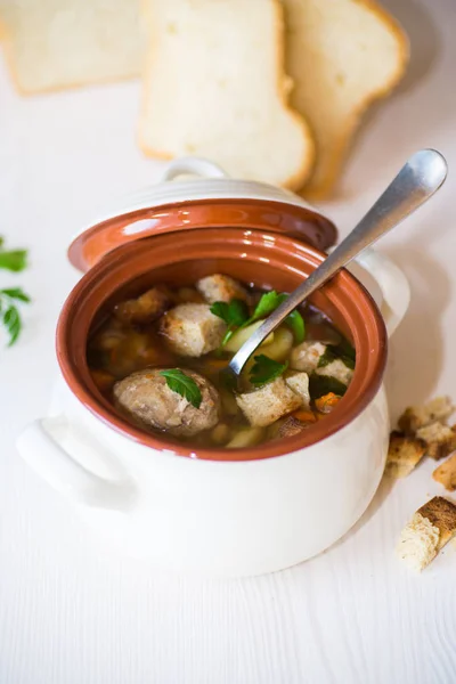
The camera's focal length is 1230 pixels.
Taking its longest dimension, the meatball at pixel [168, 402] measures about 4 centimeters.
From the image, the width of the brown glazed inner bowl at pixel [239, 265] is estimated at 13 centimeters.
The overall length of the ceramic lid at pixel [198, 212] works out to 11 centimeters.
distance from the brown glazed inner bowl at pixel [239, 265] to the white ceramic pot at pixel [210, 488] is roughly 12 centimeters
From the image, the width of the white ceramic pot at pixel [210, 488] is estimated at 14 centimeters.
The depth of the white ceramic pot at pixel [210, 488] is 45 centimeters.
